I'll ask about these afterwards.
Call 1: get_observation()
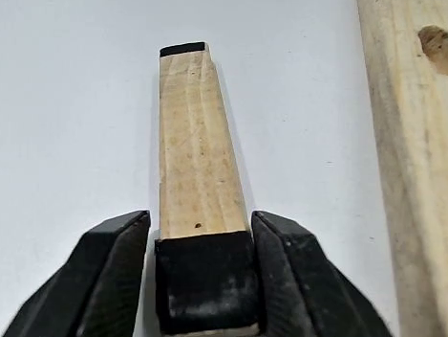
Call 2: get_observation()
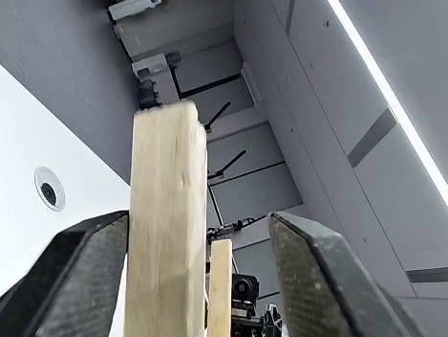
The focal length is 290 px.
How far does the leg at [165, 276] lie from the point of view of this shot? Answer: 8.6 cm.
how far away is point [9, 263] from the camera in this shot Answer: 25.0 cm.
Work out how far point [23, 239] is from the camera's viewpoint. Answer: 28.0 cm.
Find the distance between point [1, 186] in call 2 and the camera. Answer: 28.0 cm.
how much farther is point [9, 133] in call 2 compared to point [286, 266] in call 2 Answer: 24.5 cm.
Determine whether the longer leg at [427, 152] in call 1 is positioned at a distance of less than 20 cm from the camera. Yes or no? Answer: Yes.
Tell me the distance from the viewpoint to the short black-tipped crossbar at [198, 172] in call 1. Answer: 10.5 cm.
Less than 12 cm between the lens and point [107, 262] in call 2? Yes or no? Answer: Yes.
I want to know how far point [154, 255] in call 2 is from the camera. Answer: 8.9 cm.
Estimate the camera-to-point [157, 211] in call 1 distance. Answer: 10.7 cm.
